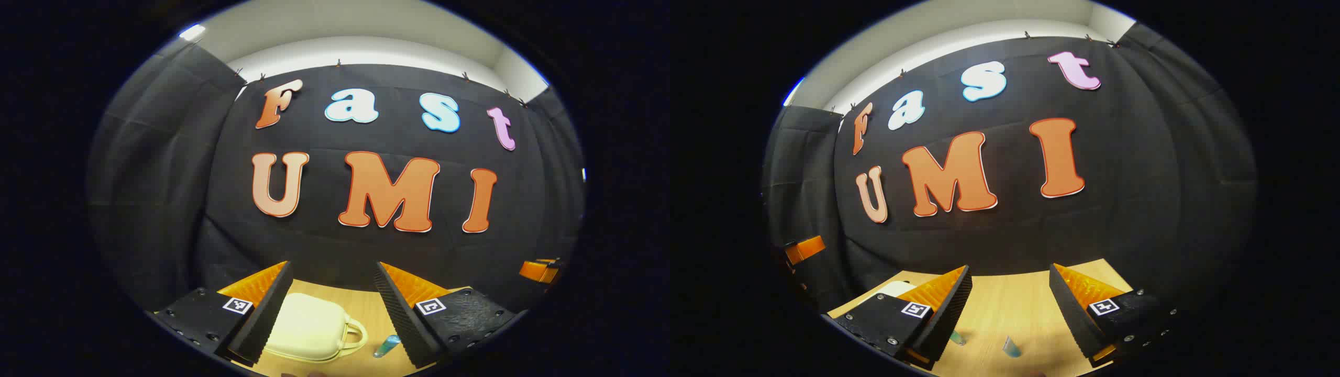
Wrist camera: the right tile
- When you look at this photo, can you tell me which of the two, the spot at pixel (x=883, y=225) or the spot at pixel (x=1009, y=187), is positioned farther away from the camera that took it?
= spot at pixel (x=883, y=225)
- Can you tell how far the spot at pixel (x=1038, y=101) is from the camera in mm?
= 525
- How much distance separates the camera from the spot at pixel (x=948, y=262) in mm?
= 688
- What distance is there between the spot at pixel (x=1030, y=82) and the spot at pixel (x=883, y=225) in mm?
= 1006
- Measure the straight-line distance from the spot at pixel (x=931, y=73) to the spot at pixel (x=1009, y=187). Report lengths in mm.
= 725
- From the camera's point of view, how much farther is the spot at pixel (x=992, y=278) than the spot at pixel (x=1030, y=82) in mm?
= 156
